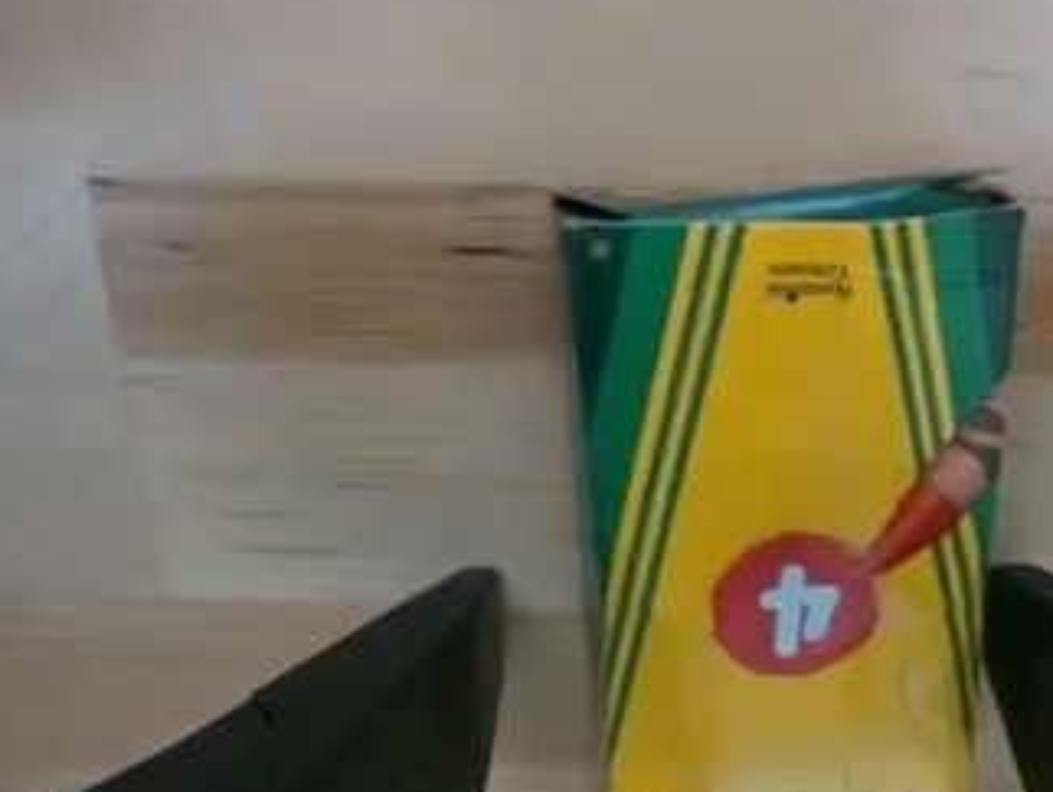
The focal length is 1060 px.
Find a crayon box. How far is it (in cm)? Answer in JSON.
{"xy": [793, 315], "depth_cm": 8.4}
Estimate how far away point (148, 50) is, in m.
0.088
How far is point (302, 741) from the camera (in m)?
0.067
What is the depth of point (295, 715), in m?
0.071
